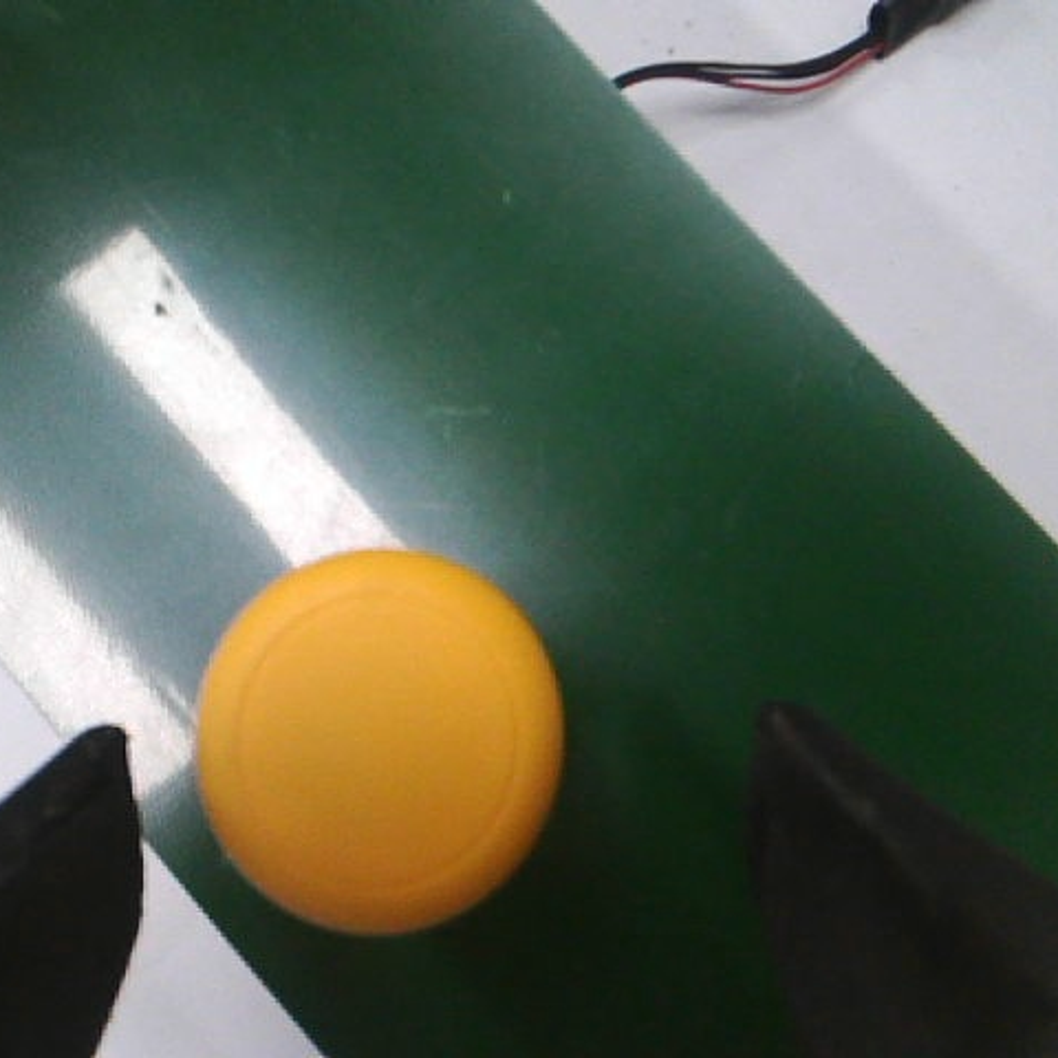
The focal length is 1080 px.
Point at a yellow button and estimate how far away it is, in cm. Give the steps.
Location: (382, 706)
Opposite edges: (380, 552), (380, 933)
Size in the image = 933 - 552 = 381 px
True size: about 4.1 cm
Depth = focal length * true size / size in the image = 1080 * 4.1 / 381 = 11.6 cm
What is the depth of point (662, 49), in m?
0.279
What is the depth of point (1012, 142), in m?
0.278
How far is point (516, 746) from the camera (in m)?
0.116
